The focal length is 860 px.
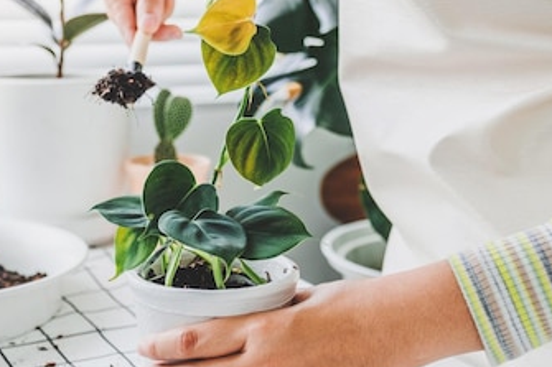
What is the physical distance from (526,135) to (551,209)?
7 centimetres

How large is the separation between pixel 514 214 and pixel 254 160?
0.93ft

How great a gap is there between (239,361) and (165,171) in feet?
0.53

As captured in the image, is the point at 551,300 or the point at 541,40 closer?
the point at 551,300

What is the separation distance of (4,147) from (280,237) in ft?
2.10

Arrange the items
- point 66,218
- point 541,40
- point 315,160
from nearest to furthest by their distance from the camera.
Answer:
point 541,40 → point 66,218 → point 315,160

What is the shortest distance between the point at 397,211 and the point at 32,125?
53 centimetres

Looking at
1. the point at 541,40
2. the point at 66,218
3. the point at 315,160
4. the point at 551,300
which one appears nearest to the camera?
the point at 551,300

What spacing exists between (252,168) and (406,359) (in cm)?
20

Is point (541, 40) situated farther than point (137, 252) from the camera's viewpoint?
Yes

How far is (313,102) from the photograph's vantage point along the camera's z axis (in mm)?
1375

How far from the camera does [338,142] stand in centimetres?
177

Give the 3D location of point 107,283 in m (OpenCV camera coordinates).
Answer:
(-0.21, 0.13, 1.07)

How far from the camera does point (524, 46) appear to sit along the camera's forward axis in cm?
83

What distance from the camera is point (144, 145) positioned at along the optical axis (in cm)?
154

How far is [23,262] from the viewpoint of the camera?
1045 millimetres

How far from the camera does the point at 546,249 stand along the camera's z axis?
65 cm

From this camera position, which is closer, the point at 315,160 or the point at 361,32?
the point at 361,32

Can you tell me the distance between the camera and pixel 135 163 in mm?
1316

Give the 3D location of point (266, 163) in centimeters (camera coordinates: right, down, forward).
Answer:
(-1, -2, 71)

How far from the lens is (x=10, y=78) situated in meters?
1.24

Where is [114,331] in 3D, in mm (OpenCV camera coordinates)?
(-175, 161, 914)

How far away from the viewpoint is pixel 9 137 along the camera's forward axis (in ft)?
3.87
